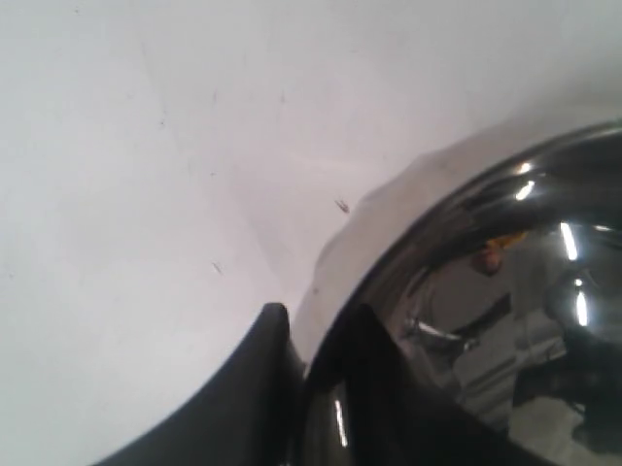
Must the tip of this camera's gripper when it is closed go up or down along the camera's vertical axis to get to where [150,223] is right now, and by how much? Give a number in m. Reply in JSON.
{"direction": "up", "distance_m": 0.028}

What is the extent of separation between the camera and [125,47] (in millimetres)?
125

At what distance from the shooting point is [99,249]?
0.449 ft

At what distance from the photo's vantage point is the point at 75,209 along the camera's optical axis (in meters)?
0.134

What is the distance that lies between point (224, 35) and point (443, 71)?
0.061 m

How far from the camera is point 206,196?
0.137 metres

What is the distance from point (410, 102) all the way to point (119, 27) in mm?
81

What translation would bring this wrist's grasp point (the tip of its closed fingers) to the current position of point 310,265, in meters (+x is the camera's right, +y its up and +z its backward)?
(-0.001, 0.015, -0.026)

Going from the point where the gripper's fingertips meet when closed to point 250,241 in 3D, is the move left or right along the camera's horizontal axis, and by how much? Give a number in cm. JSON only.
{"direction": "left", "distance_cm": 1.9}

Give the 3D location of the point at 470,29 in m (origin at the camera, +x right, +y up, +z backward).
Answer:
(0.045, 0.051, -0.135)

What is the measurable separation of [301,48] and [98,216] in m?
0.073

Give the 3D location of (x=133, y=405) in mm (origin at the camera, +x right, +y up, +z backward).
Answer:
(-54, -60, -149)

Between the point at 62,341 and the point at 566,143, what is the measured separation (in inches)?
6.30

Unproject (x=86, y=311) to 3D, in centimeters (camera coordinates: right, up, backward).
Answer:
(-6.5, -2.9, -14.1)

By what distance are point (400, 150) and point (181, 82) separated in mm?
65

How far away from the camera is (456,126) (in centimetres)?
14.1

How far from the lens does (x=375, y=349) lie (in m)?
0.092

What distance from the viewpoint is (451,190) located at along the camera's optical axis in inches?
5.72

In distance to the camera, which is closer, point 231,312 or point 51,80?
point 51,80

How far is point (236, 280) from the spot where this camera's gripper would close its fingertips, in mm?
36

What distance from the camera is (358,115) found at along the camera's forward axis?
0.136 metres

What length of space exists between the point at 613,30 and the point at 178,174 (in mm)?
132

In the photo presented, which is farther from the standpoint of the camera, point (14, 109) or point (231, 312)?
point (231, 312)

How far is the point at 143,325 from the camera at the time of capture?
0.144m
